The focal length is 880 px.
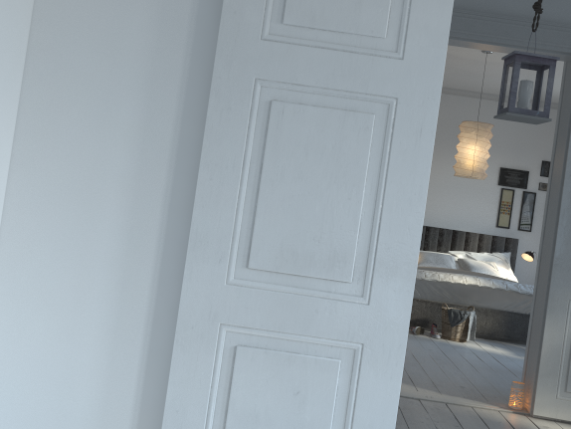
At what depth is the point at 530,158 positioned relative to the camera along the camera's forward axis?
11182mm

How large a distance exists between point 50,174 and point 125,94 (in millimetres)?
330

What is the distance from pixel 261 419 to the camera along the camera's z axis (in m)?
2.57

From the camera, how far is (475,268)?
409 inches

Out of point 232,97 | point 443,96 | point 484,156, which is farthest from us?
point 443,96

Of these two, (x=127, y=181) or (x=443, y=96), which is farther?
(x=443, y=96)

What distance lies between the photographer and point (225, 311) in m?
2.57

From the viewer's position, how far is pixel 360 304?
2.56 metres

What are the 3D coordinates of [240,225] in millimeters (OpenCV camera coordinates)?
(-131, 31, 2564)

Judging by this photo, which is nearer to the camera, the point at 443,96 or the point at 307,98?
the point at 307,98

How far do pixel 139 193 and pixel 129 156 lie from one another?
11 cm

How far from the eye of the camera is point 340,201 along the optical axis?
2556 millimetres

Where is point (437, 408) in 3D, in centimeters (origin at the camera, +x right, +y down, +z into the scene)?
(93, 119, 547)

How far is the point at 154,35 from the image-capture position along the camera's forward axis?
2.63 m

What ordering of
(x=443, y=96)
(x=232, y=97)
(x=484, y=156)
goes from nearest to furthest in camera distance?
(x=232, y=97) → (x=484, y=156) → (x=443, y=96)

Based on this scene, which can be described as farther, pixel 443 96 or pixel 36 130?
pixel 443 96

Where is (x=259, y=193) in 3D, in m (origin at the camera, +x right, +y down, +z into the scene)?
(-0.08, -0.06, 2.56)

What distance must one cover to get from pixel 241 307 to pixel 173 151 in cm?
50

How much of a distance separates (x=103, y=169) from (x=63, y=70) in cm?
32

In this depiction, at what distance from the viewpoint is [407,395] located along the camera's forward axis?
5686 millimetres

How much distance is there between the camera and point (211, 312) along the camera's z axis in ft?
8.42

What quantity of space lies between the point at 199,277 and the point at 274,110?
0.53 metres

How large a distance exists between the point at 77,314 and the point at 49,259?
7.2 inches
